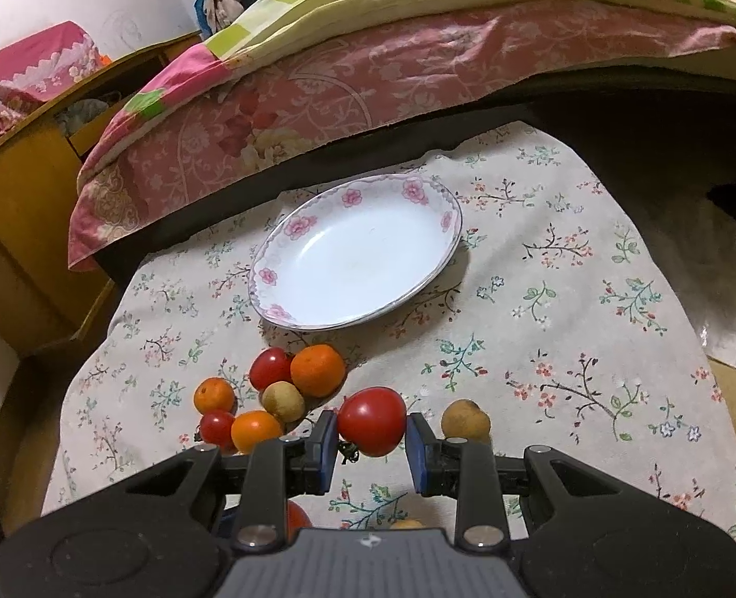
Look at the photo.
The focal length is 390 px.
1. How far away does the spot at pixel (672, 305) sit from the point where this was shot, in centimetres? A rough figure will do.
Relative to the camera, the spot at pixel (672, 305) sits at a depth of 20 cm.
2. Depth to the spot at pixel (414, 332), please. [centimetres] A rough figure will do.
The depth of the spot at pixel (414, 332) is 26 cm.
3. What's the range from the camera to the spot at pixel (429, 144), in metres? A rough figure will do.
The depth of the spot at pixel (429, 144) is 0.41 m.
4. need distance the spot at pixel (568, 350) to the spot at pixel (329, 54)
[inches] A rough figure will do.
The segment joining the spot at pixel (568, 350) and the spot at pixel (329, 54) has a length of 15 in.
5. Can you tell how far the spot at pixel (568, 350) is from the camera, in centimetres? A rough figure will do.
The camera sees the spot at pixel (568, 350) at a depth of 21 cm.
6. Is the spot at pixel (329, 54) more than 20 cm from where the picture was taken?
yes
